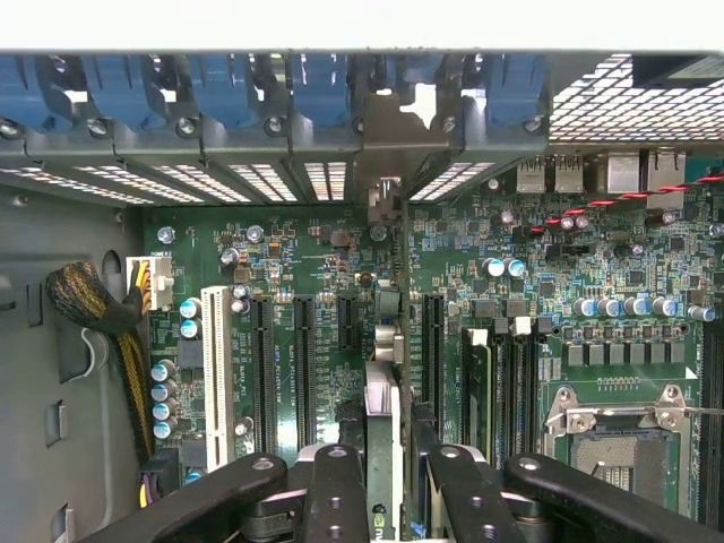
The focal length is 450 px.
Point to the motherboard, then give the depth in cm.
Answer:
(283, 259), 21.2 cm

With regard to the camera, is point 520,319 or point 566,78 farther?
point 520,319

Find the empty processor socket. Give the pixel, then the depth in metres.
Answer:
(618, 424), 0.222 metres

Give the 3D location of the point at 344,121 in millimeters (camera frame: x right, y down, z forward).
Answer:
(-4, -35, 101)

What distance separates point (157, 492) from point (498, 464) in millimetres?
158

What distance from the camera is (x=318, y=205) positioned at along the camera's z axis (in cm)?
21.2

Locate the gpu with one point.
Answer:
[385,373]

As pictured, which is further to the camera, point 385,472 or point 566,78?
point 385,472

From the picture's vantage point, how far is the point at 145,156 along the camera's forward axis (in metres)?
0.107

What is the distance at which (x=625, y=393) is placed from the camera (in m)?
0.223

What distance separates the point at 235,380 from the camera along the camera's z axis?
21.3cm

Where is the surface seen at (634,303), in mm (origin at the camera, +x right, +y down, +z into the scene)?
(131, 13, 212)

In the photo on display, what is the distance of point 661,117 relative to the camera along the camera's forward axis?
149 millimetres

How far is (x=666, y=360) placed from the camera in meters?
0.218

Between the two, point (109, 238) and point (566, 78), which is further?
point (109, 238)

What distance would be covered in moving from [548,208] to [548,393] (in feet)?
0.300

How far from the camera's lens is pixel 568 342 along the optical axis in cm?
22.0

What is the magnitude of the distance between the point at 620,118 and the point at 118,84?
0.496 ft

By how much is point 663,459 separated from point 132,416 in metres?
0.262

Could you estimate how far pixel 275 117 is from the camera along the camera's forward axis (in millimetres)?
102
